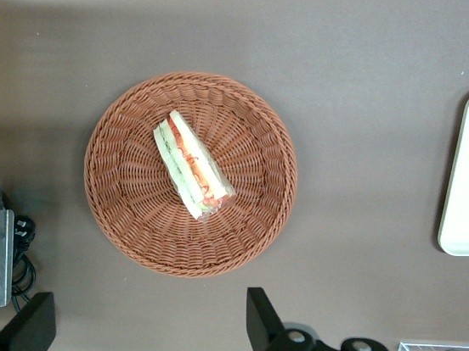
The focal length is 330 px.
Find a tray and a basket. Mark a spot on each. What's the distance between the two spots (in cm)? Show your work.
Tray: at (453, 200), depth ≈ 50.9 cm
Basket: at (262, 225), depth ≈ 48.3 cm
Offset in the image plane ≈ 30.5 cm
Depth offset = 50.9 − 48.3 = 2.6 cm
Straight-line distance = √(offset in the image plane² + depth offset²) = √(30.5² + 2.6²) = 30.6 cm
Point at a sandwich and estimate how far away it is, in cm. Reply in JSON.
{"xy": [191, 164], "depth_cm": 39.6}
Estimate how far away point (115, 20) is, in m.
0.452
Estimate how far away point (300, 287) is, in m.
0.555
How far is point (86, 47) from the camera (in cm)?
46.2
